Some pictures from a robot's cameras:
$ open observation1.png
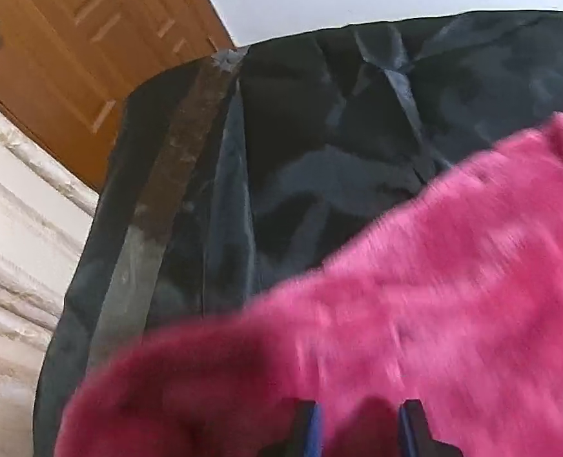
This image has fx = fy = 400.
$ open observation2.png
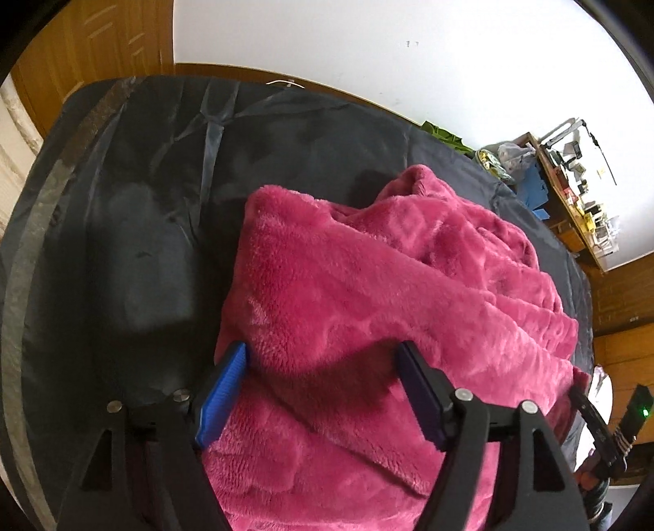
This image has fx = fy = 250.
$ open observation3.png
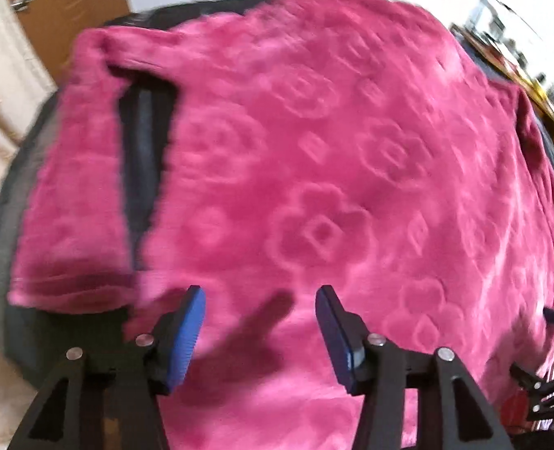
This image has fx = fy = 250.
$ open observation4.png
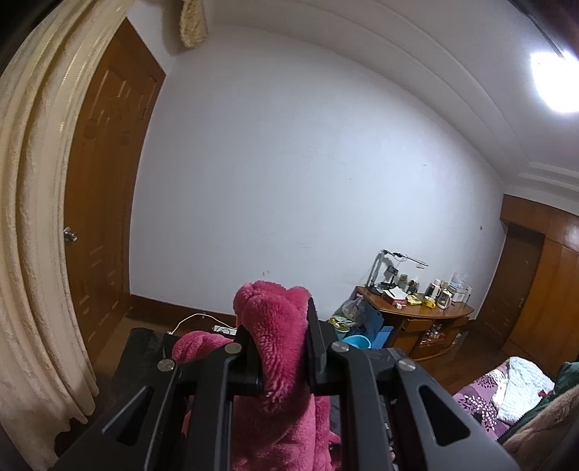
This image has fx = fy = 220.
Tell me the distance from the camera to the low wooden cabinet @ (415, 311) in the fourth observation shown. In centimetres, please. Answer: 184.1
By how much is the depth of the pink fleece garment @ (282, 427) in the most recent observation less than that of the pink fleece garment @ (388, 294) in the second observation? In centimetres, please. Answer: 4.9
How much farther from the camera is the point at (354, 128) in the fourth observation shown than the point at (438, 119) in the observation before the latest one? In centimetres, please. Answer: 147.2
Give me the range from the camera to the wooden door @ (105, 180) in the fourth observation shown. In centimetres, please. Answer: 102.6
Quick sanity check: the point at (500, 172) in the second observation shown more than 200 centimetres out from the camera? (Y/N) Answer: N.
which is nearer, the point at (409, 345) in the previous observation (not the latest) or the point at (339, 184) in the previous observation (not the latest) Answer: point at (409, 345) in the previous observation (not the latest)
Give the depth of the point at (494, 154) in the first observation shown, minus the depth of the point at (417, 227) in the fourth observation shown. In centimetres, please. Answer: -194.0
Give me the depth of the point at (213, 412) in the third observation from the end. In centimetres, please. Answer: 7.3
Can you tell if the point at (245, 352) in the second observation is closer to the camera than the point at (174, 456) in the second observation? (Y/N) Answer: N.
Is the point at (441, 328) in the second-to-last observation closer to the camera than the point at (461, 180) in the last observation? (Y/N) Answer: Y.
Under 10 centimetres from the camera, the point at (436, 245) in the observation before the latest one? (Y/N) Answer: N.
